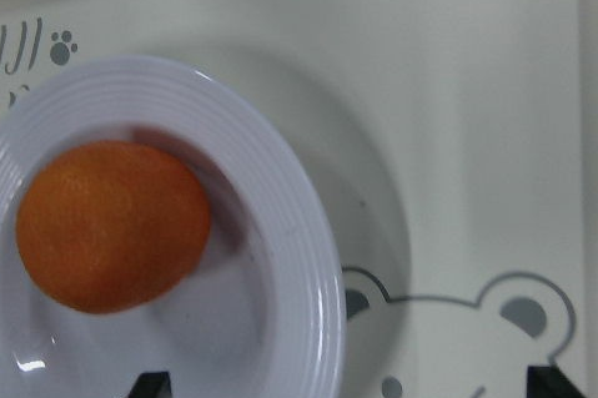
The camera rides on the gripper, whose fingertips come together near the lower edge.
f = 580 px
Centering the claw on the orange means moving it 8.3 centimeters to the left and 3.7 centimeters up.
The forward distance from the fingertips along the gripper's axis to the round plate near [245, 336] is 10.0 centimeters.
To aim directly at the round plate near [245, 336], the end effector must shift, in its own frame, down.
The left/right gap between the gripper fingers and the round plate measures 3.8 centimeters to the left.
